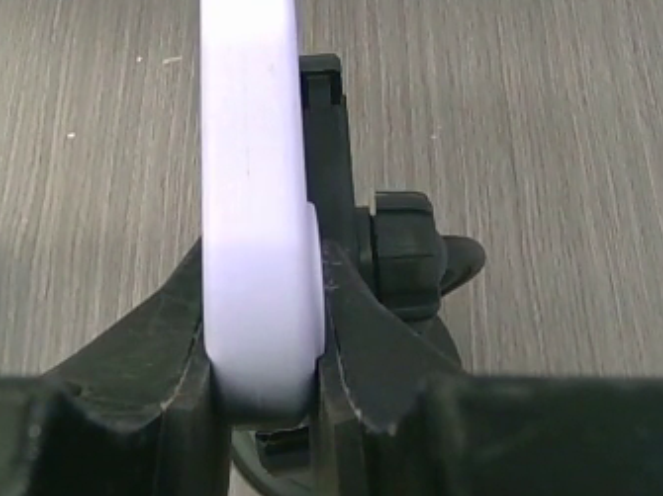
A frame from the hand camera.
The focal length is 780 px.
the phone seen at (254, 127) camera depth - 89mm
the spot at (264, 89) camera depth - 91mm
the spot at (638, 14) camera depth - 445mm
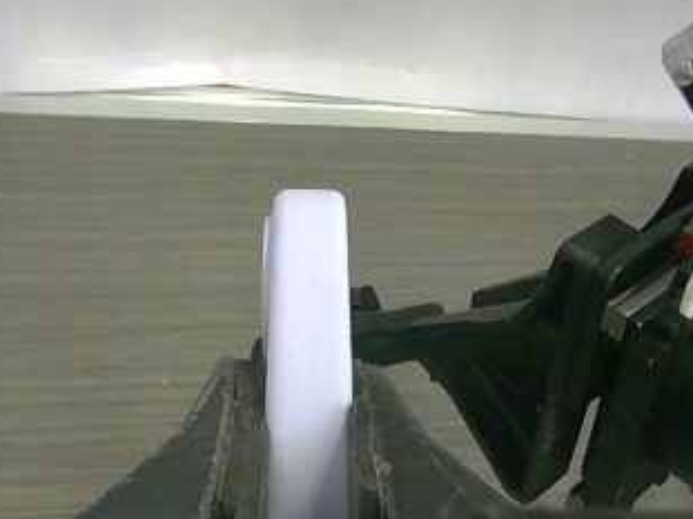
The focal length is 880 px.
the spot at (50, 30) camera depth - 660mm
the phone seen at (306, 382) camera depth - 118mm
the spot at (108, 337) camera depth - 549mm
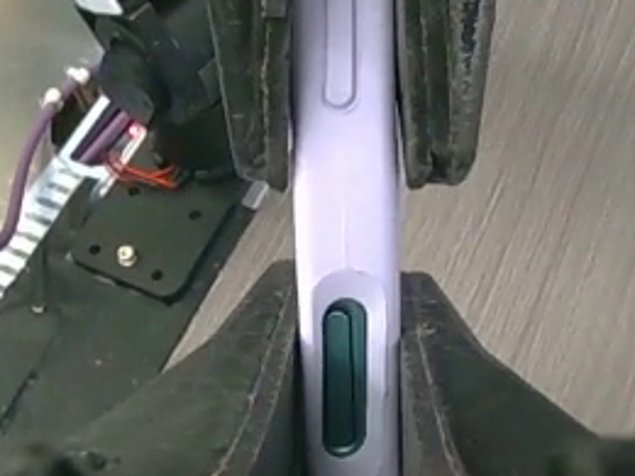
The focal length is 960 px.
the slim lilac phone seen at (340, 32) camera depth - 104mm
the spot at (221, 59) camera depth - 102mm
the spot at (540, 296) camera depth - 490mm
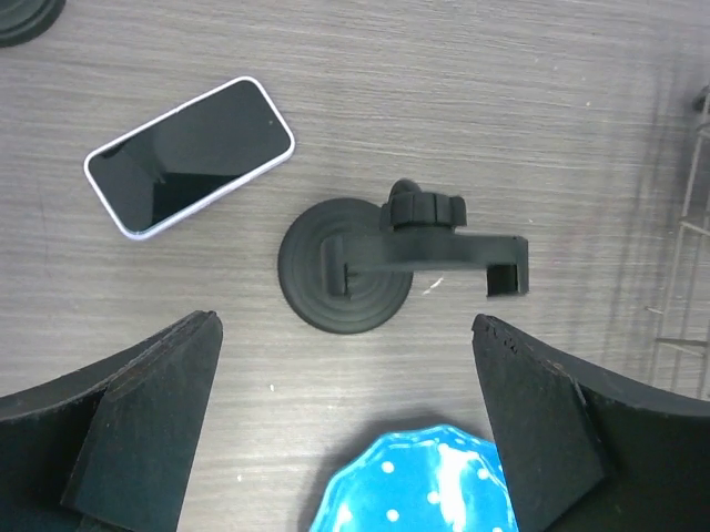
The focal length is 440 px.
the white-edged phone seen at (190, 155) camera depth - 338mm
the spot at (543, 379) camera depth - 96mm
the spot at (576, 511) camera depth - 83mm
